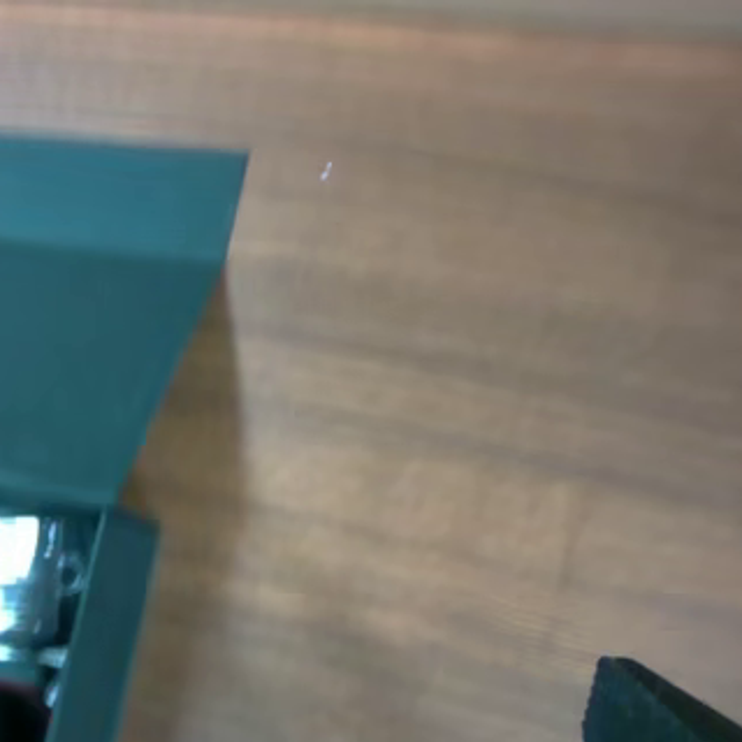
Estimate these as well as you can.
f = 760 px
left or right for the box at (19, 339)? Left
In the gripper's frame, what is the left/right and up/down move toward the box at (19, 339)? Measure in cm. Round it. Left 15 centimetres and down 7 centimetres
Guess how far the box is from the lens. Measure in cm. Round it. About 43 centimetres
